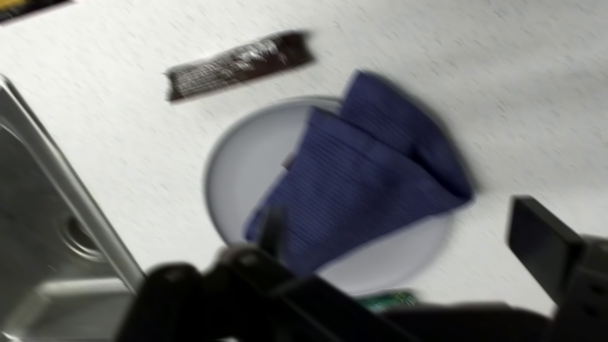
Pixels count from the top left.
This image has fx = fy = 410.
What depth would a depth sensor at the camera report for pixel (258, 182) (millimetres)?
Pixel (258, 182) sits about 455 mm away.
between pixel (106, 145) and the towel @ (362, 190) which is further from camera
Pixel (106, 145) lies farther out.
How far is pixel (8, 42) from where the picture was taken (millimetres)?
Looks like 426 mm.
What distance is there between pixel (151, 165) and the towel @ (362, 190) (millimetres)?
Somewhere around 250 mm.
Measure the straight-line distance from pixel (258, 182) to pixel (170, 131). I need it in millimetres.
approx 107 mm
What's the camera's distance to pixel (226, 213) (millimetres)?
About 483 mm from the camera.
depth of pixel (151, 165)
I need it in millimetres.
477 mm.
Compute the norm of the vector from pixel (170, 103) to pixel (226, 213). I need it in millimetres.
Around 139 mm, point to point.
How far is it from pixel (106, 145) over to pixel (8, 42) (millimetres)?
The distance is about 134 mm.
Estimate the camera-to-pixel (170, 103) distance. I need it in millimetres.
Somewhere near 426 mm.
